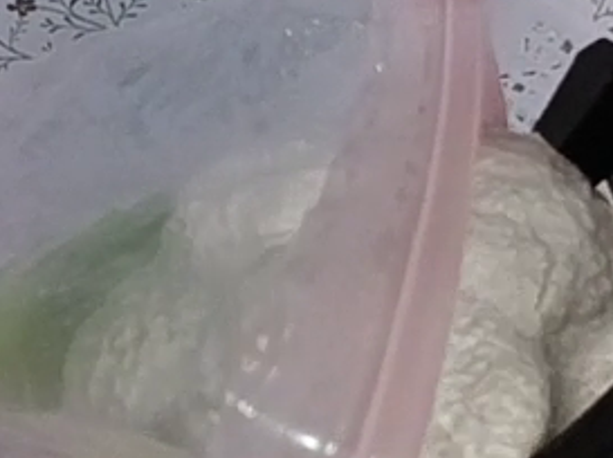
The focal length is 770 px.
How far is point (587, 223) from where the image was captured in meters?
0.12

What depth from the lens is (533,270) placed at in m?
0.11

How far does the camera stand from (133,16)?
48.0 cm

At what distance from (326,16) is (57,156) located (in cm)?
20.1

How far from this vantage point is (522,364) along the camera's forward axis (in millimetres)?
107

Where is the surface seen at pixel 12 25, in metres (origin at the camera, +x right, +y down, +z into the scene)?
(-0.189, -0.130, 0.456)

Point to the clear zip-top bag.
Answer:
(19, 173)

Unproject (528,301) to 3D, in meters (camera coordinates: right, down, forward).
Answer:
(0.034, 0.011, 0.112)

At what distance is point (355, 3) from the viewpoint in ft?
1.64

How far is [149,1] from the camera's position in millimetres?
490

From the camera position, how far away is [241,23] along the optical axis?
47.9 centimetres

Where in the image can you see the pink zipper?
(418, 207)

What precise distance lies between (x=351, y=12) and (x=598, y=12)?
240 mm

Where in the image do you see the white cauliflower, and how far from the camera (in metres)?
[546, 319], 0.112 metres

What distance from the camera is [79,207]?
1.229 feet

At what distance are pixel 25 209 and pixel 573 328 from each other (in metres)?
0.32

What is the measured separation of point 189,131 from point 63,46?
0.11m
